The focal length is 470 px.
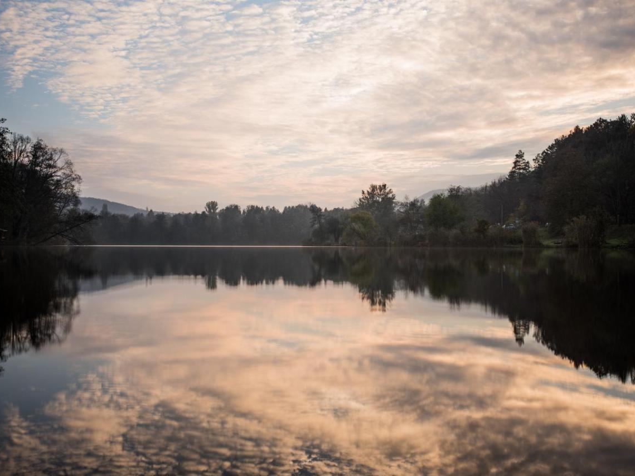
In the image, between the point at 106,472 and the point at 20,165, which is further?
the point at 20,165

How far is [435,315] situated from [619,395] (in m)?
5.32

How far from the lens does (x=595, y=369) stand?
6.36m

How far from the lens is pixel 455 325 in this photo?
9376 millimetres

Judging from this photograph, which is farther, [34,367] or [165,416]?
[34,367]

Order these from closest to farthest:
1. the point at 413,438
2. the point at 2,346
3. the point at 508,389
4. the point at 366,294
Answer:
the point at 413,438
the point at 508,389
the point at 2,346
the point at 366,294

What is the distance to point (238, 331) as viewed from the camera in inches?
332

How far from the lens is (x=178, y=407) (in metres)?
4.56

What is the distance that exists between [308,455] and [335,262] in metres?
29.9

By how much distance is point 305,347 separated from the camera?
7.31m

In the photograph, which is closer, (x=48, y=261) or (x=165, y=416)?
(x=165, y=416)

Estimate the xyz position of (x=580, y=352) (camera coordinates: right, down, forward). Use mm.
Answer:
(4024, 1759, 7236)

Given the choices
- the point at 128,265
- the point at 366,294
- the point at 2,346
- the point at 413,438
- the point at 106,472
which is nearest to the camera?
the point at 106,472

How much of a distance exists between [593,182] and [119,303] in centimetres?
7755

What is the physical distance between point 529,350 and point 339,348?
116 inches

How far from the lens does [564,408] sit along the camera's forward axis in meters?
4.84

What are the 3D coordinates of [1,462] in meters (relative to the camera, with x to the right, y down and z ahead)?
(-2.35, 1.67, 3.41)

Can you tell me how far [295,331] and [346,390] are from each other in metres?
3.40

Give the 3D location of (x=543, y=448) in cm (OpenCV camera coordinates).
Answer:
(186, 174, 388)

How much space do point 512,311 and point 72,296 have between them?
11594mm

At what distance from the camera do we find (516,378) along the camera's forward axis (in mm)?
5834

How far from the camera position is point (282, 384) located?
212 inches

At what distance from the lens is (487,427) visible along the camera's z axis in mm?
4230
